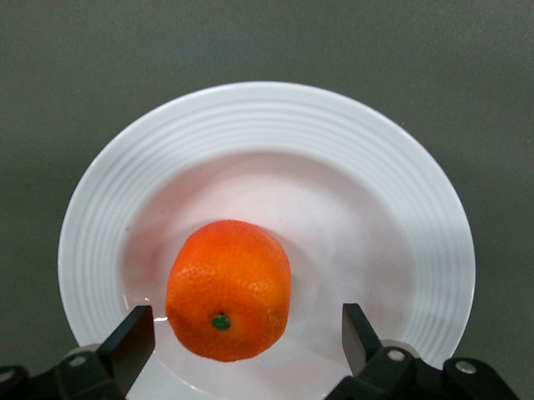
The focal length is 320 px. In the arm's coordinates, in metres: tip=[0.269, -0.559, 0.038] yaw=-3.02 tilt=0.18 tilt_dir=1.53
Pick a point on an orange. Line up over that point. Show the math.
Orange: at (229, 287)
Going straight down, the gripper lands at: (249, 325)
Offset right in the image ≈ -0.005 m
Offset up in the image ≈ 0.033 m
Image right, in the arm's axes = (cos(yaw), sin(yaw)) = (cos(-3.02), sin(-3.02)) = (-0.993, -0.121)
Image up, in the arm's axes = (-sin(yaw), cos(yaw)) = (0.121, -0.993)
Move = offset right * image right + offset up * image up = -0.005 * (-0.993, -0.121) + 0.033 * (0.121, -0.993) = (0.009, -0.032) m
Goal = tip + move = (0.269, -0.559) + (0.009, -0.032) = (0.278, -0.591) m
Length of the move = sqrt(0.009^2 + (-0.032)^2) = 0.033 m
Lined up already (within 0.02 m)? 0.033 >= 0.02, so no
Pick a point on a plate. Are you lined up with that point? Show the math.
Plate: at (295, 160)
Going straight down, the gripper lands at: (249, 325)
Offset right in the image ≈ 0.025 m
Offset up in the image ≈ 0.081 m
Image right, in the arm's axes = (cos(yaw), sin(yaw)) = (cos(-3.02), sin(-3.02)) = (-0.993, -0.121)
Image up, in the arm's axes = (-sin(yaw), cos(yaw)) = (0.121, -0.993)
Move = offset right * image right + offset up * image up = 0.025 * (-0.993, -0.121) + 0.081 * (0.121, -0.993) = (-0.015, -0.083) m
Goal = tip + move = (0.269, -0.559) + (-0.015, -0.083) = (0.254, -0.642) m
Length of the move = sqrt((-0.015)^2 + (-0.083)^2) = 0.084 m
Lined up (within 0.02 m)? 0.084 >= 0.02, so no
